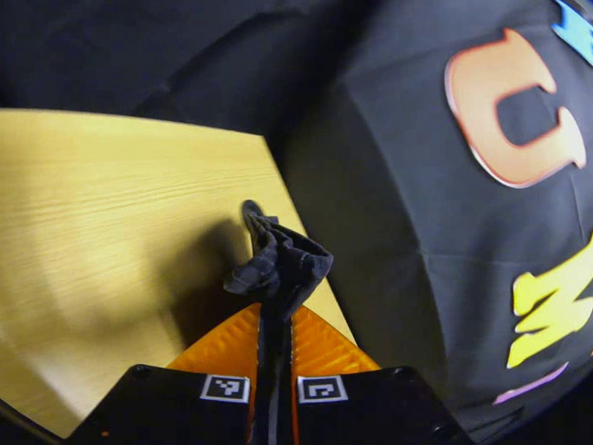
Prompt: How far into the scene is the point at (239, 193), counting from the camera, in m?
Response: 0.353 m.

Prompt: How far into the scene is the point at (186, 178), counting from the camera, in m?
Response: 0.267 m.

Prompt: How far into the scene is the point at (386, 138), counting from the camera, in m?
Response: 0.391 m.

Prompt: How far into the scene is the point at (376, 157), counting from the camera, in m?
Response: 0.403 m.

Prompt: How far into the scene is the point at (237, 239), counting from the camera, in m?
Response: 0.310 m.

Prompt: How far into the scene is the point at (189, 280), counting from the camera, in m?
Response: 0.223 m.

